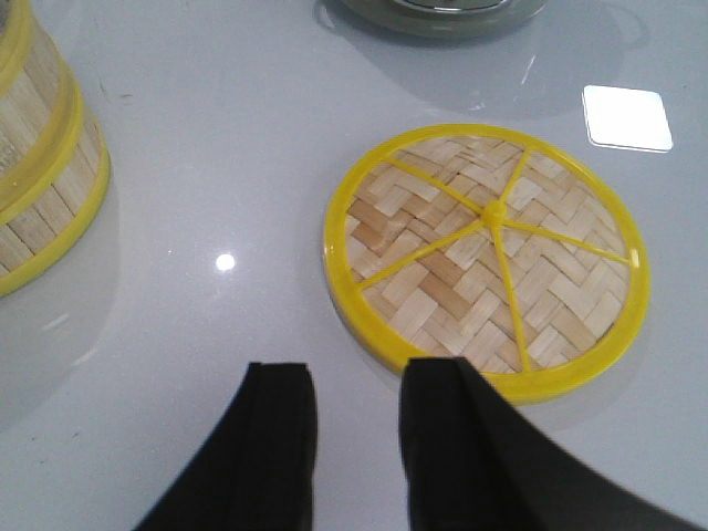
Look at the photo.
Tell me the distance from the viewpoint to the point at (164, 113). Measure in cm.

45 centimetres

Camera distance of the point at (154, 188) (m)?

0.41 metres

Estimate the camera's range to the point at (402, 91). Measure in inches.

19 inches

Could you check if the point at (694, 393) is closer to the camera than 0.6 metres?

yes

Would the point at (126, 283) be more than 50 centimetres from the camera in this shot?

no

